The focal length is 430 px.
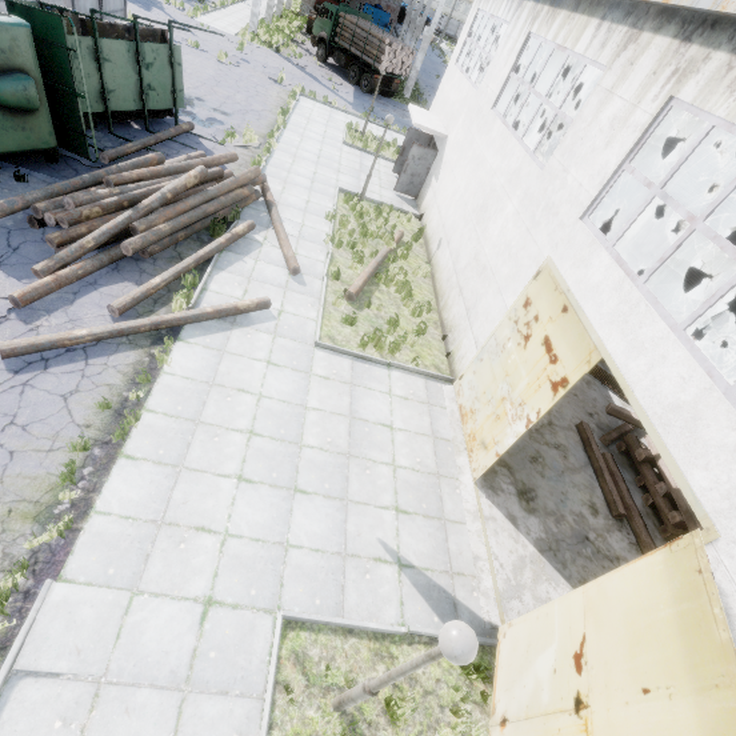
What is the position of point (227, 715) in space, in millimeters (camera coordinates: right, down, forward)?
(-1763, 4331, 5245)

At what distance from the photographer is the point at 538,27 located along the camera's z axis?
39.6 feet

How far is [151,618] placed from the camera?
5.62 meters

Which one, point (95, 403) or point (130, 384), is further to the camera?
point (130, 384)

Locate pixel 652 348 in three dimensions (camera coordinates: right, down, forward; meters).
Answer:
(3.82, -0.26, 5.92)

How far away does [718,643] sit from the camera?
3.91 m

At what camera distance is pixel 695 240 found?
2459 cm

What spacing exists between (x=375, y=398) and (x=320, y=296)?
3.73 meters

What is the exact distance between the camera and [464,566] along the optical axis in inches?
310

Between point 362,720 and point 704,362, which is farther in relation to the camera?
point 362,720

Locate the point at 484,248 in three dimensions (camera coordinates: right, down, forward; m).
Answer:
(3.12, -3.22, 11.68)

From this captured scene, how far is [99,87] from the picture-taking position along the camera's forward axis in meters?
13.5

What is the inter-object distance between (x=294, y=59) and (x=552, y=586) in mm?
37358

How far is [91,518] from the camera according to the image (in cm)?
617

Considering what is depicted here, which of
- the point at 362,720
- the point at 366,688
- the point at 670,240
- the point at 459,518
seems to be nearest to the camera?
the point at 366,688

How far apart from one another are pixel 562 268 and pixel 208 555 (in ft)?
26.0

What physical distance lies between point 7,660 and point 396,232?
1515 centimetres

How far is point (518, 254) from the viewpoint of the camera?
9.93 metres

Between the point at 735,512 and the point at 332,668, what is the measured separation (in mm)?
5275

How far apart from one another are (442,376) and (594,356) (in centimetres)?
477

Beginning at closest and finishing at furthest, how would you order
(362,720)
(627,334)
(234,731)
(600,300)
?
(234,731) → (362,720) → (627,334) → (600,300)

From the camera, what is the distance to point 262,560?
664cm

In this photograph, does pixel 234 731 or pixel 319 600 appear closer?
pixel 234 731
